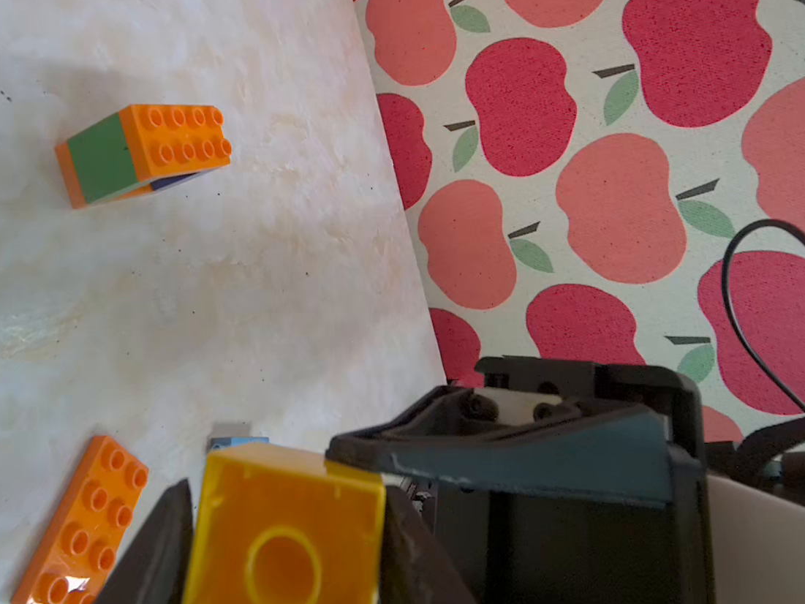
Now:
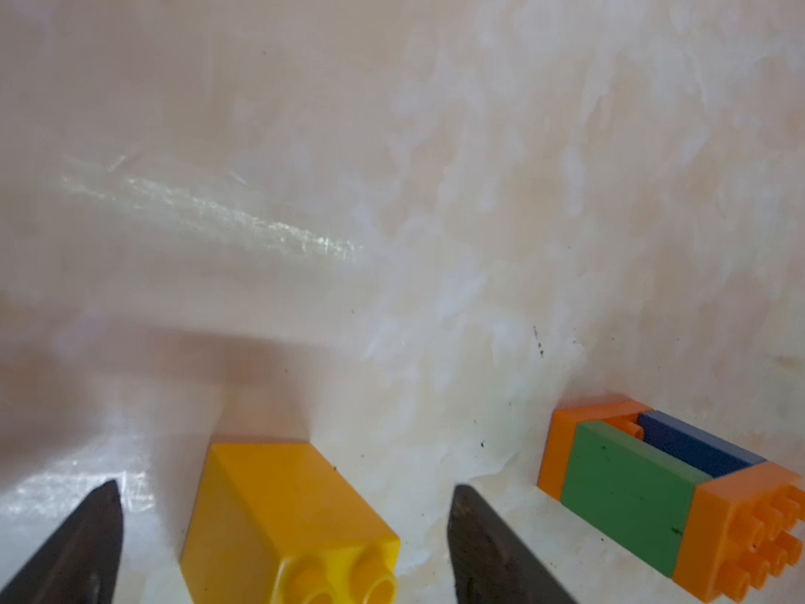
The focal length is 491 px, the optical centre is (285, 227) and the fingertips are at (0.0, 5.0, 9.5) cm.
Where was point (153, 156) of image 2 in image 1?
out of view
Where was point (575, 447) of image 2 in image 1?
[73, 158]
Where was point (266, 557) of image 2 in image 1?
out of view
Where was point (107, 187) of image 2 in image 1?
out of view
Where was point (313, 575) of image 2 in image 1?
out of view
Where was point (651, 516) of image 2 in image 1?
[114, 154]
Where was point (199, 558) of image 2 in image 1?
out of view
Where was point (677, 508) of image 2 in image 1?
[118, 134]
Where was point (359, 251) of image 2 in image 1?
out of view
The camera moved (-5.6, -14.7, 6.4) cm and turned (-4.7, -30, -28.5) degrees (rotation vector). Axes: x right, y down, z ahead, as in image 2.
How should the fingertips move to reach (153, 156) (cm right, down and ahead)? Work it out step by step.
Match in image 1: out of view, so can't triangulate
Depth ≈ 10.6 cm
Right of the camera = (x − centre x) × depth ÷ focal length = (153 − 285) × 10.6 ÷ 491 = -2.8 cm
Down from the camera = (y − centre y) × depth ÷ focal length = (156 − 227) × 10.6 ÷ 491 = -1.5 cm
From the fingertips = (right, down, depth) − fingertips = (-2.8, -1.5, 10.6) − (0.0, 5.0, 9.5) = (-2.8, -6.5, 1.1) cm
If I closed now, would that point be between the fingertips? no
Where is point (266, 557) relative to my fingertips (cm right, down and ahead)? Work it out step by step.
Match in image 1: out of view, so can't triangulate
Depth ≈ 9.9 cm
Right of the camera ≈ -0.4 cm
Down from the camera ≈ 6.2 cm
From the fingertips = (right, down, depth) − fingertips = (-0.4, 6.2, 9.9) − (0.0, 5.0, 9.5) = (-0.4, 1.2, 0.4) cm
If I closed now, would that point be between the fingertips? maybe
